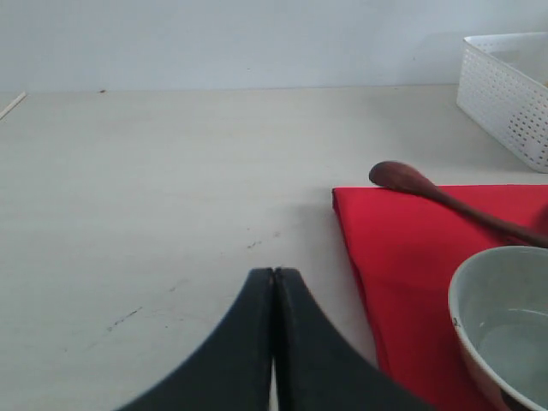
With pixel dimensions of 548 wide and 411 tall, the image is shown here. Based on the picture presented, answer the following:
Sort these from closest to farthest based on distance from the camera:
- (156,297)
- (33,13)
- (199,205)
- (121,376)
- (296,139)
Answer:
1. (121,376)
2. (156,297)
3. (199,205)
4. (296,139)
5. (33,13)

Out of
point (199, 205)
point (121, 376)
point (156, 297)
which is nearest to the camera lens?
point (121, 376)

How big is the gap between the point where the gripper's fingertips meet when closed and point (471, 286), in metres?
0.212

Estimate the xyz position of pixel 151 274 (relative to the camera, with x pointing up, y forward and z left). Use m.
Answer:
(-0.076, 0.365, 0.104)

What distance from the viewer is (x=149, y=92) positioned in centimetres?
69.0

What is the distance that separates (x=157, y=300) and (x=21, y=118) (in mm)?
426

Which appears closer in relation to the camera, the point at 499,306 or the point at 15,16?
the point at 499,306

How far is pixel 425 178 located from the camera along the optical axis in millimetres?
444

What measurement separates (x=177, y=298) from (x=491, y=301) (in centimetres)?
23.5

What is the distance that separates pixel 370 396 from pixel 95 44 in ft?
2.284

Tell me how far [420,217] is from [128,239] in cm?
27.7

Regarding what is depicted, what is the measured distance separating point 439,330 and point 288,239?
5.89 inches

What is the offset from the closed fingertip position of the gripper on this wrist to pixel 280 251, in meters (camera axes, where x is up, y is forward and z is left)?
(-0.027, 0.265, -0.006)

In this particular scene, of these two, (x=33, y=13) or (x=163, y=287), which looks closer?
(x=163, y=287)

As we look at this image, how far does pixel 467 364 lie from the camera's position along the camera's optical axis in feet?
0.844

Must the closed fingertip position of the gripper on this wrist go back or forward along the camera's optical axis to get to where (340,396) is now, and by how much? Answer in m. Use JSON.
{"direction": "back", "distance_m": 0.058}

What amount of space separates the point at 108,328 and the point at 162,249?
0.086 metres

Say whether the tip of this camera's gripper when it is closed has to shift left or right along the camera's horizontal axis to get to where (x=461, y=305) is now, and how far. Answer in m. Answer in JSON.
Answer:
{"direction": "right", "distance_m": 0.121}

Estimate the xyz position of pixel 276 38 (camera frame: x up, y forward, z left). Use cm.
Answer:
(22.6, 64.7, -0.7)

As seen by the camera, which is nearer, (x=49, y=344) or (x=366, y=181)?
(x=49, y=344)

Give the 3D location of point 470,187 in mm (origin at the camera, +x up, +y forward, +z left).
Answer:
(-1, 441, -206)

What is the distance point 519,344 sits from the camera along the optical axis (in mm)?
290

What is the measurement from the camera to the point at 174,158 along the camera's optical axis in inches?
20.34

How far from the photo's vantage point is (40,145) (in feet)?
1.796

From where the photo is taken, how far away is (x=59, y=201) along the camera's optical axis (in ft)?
1.473

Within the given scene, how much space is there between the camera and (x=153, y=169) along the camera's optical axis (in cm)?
49.8

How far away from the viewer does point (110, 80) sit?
26.94 inches
